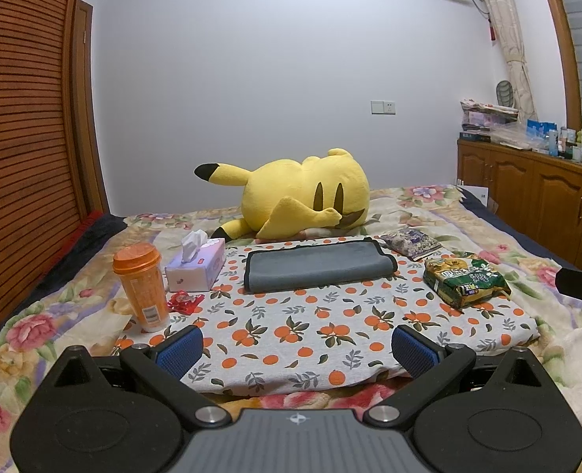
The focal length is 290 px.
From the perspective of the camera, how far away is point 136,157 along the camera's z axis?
179.4cm

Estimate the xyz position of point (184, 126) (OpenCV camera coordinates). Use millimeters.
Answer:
(-702, -735, 1757)

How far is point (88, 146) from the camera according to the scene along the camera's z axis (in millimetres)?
1580

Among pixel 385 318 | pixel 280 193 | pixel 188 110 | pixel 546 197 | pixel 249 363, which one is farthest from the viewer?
pixel 188 110

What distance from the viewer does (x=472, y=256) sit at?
528mm

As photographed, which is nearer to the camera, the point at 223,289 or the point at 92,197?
the point at 223,289

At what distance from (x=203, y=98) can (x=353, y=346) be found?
1.817 metres

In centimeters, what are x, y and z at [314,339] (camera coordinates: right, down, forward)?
(3.3, 14.9, 40.7)

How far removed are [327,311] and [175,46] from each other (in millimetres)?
1965

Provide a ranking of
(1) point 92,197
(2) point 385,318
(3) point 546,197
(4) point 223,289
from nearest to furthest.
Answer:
(2) point 385,318
(4) point 223,289
(1) point 92,197
(3) point 546,197

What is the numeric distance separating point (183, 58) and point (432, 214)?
1.762 m

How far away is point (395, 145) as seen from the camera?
73.81 inches

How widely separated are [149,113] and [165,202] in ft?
2.130

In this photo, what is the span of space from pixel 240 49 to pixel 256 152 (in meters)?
0.722

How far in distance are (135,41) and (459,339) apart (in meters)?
2.327

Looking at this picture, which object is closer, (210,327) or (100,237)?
(210,327)

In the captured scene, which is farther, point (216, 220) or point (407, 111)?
point (407, 111)

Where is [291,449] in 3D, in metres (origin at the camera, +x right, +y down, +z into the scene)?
(0.000, 0.041, 0.047)

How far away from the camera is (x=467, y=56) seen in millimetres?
1620

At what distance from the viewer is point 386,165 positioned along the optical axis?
1923 mm

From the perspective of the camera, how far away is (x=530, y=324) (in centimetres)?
35.0

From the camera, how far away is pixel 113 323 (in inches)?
19.34

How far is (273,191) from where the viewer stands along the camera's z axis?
2.692ft
